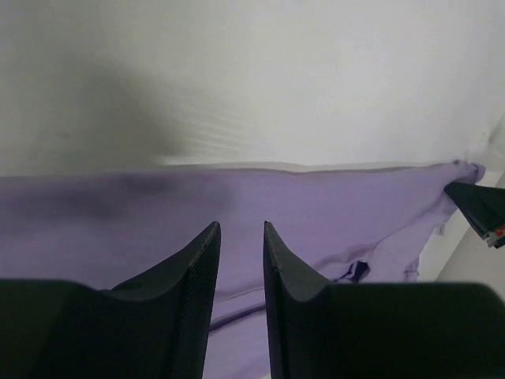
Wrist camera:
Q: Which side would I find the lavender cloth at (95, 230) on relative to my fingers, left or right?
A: Left, that's it.
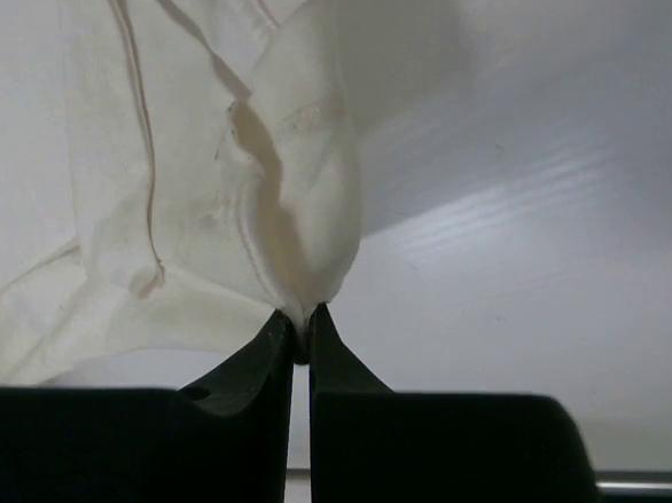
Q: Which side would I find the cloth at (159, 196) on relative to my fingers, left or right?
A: Left, that's it.
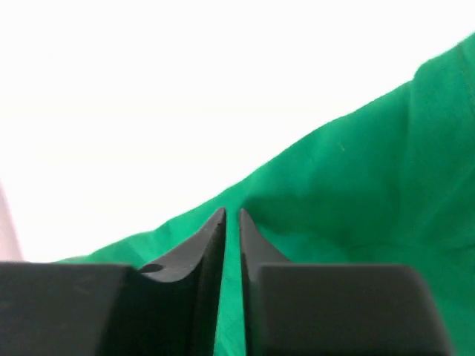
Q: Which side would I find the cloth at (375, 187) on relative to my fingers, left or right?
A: Right, that's it.
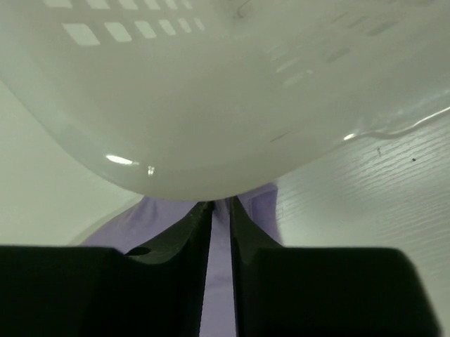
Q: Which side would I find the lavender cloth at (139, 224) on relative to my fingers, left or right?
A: Left, that's it.
